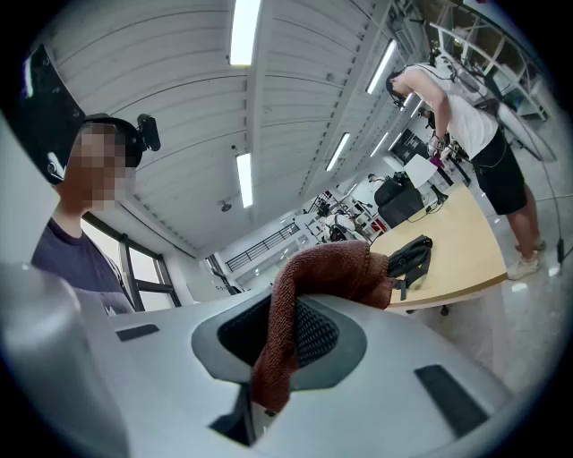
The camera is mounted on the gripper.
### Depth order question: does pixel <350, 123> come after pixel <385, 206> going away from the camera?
yes

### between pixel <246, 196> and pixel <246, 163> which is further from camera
pixel <246, 196>

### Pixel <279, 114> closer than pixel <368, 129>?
yes

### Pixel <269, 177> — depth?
9.4 feet

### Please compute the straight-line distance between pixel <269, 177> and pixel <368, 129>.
11.2 feet

